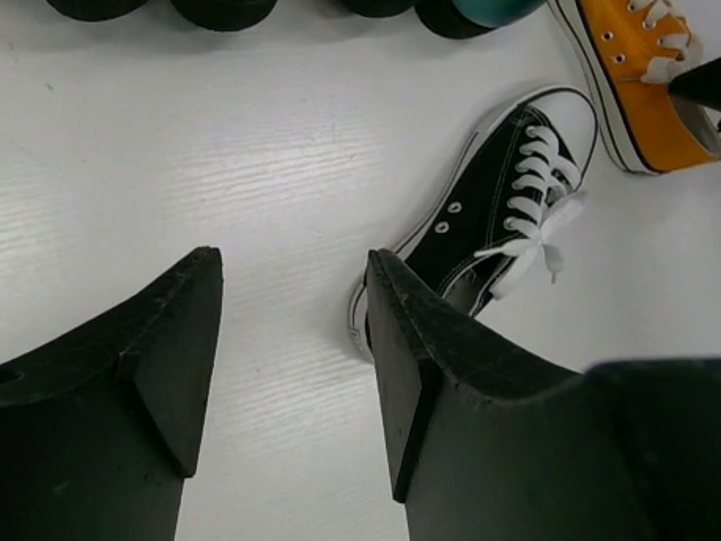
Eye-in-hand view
Q: In this photo, would you say the orange shoe is down or up from the black sneaker?
A: up
Q: Tell me whether the orange shoe is left or right of the black sneaker in the image.
A: right
